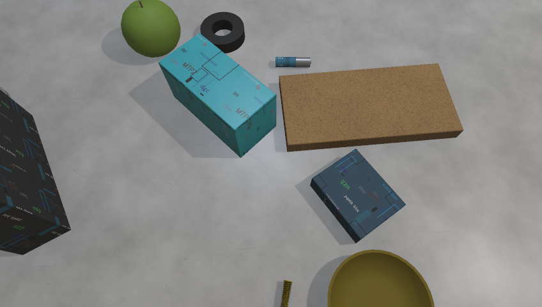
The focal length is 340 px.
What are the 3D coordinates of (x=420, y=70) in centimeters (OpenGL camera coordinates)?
(20.5, 11.3, -45.9)

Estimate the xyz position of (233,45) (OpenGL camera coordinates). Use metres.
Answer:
(-0.055, 0.159, -0.493)

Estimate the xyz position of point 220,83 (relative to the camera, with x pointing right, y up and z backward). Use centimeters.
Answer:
(-5.9, 8.1, -38.9)

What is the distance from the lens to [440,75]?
1.493ft

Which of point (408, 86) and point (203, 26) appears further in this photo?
point (203, 26)

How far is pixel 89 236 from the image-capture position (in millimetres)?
389

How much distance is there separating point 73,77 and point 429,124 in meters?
0.497

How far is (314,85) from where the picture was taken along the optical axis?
0.451m

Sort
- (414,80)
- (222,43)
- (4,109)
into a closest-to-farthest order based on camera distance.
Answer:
(4,109) < (414,80) < (222,43)

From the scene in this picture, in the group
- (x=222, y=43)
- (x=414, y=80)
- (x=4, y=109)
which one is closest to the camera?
(x=4, y=109)

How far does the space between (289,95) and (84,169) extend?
0.917 feet

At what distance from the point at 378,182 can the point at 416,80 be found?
16.4 centimetres

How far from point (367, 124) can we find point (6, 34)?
1.851 feet

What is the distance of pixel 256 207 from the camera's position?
0.401m

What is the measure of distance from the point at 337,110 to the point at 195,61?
0.612 feet

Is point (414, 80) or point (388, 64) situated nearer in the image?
point (414, 80)

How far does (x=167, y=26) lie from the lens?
451 millimetres

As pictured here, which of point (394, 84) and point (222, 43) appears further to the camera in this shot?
point (222, 43)

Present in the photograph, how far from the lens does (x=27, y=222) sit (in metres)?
0.335

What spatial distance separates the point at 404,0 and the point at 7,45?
62.7cm

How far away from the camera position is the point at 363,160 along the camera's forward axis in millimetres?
397

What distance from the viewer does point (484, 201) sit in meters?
0.401

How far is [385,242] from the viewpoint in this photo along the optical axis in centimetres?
38.2
